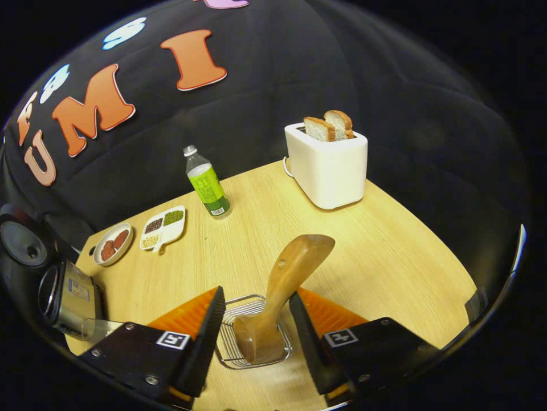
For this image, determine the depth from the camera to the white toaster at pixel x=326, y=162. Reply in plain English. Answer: Relative to the camera, the white toaster at pixel x=326, y=162 sits at a depth of 0.301 metres.
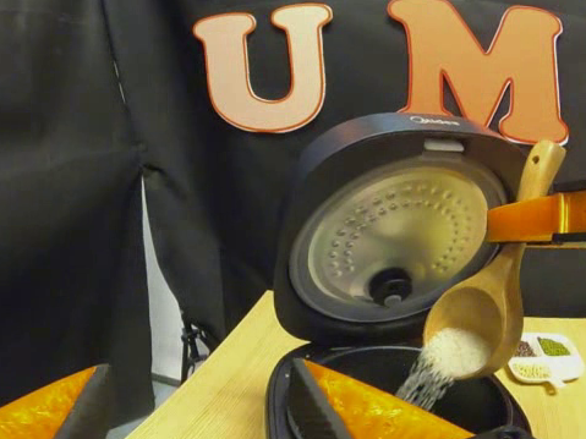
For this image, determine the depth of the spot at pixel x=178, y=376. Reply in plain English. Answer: Relative to the camera, the spot at pixel x=178, y=376 sits at a depth of 1.257 metres.
